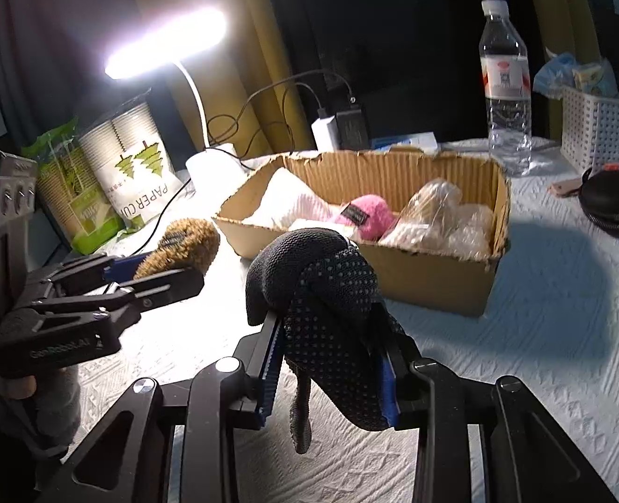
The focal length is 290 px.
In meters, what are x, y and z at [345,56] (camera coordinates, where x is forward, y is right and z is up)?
(0.666, 0.095, 0.544)

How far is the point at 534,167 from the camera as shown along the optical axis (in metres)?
0.291

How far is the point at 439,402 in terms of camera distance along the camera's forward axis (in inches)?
2.37

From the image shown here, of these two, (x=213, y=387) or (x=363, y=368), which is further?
(x=363, y=368)

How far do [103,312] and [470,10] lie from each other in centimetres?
87.7

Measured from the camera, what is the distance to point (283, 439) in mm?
157

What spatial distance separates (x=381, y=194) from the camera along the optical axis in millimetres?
297

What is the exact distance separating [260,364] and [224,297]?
209mm

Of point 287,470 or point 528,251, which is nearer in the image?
point 287,470

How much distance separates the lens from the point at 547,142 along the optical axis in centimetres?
32.3

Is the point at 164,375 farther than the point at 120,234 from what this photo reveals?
No

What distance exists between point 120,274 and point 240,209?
0.537 ft

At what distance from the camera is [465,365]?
0.517ft

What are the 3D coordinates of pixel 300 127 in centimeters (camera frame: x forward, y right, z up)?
(62.7, -2.4, 28.8)

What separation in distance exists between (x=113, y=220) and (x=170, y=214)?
0.138 m

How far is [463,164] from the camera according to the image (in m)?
0.226

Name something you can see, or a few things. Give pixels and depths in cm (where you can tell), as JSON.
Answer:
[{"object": "dark grey dotted sock", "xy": [329, 303], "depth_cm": 10.3}, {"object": "white cloth", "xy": [292, 203], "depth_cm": 27.0}, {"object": "box", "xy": [423, 275], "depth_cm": 17.6}, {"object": "water bottle", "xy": [505, 88]}, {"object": "brown pouch", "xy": [179, 243], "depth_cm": 16.5}, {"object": "pink fuzzy pouch", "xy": [369, 215], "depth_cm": 26.0}]

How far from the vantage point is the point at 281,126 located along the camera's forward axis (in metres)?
0.622
